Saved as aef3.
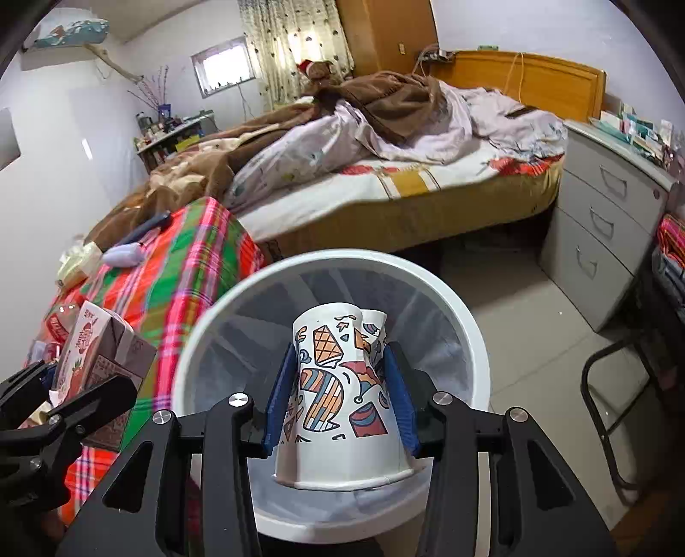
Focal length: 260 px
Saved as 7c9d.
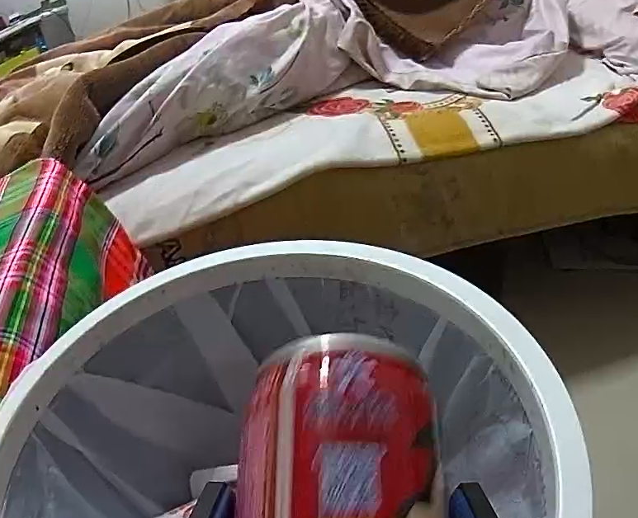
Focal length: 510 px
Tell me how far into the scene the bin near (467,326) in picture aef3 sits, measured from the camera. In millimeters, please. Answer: 165mm
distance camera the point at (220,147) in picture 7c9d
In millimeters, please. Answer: 665mm
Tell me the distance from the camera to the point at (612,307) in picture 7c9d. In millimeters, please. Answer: 834mm
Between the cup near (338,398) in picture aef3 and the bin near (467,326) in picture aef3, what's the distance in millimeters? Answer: 118mm
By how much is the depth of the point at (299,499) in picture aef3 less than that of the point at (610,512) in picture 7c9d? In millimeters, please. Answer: 392mm
